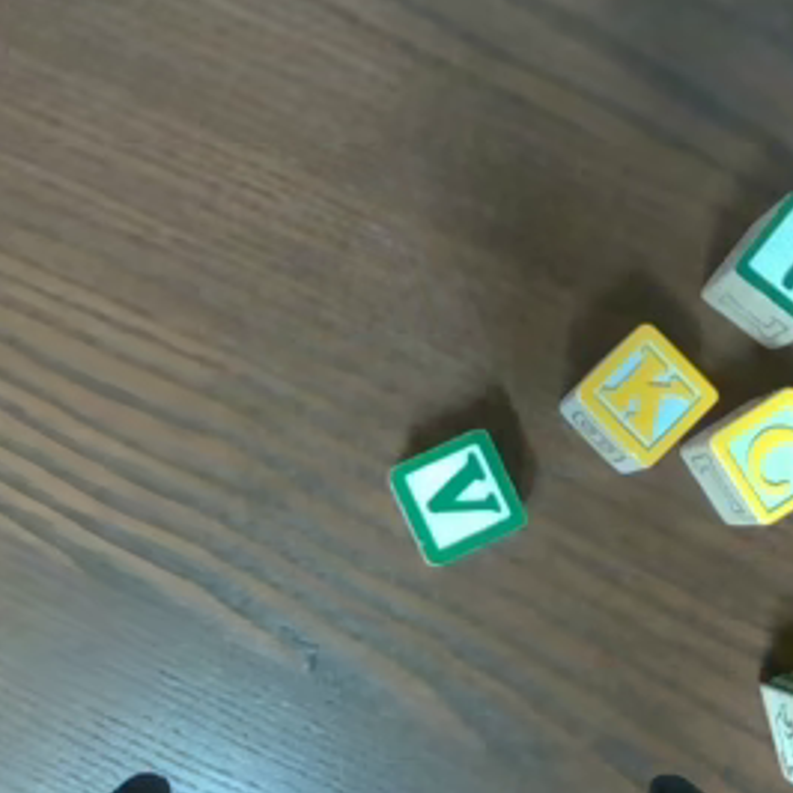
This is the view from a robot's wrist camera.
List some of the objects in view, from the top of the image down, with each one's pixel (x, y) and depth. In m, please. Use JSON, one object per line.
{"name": "wooden letter block", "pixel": [645, 395], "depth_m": 0.271}
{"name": "wooden letter block", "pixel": [457, 499], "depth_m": 0.269}

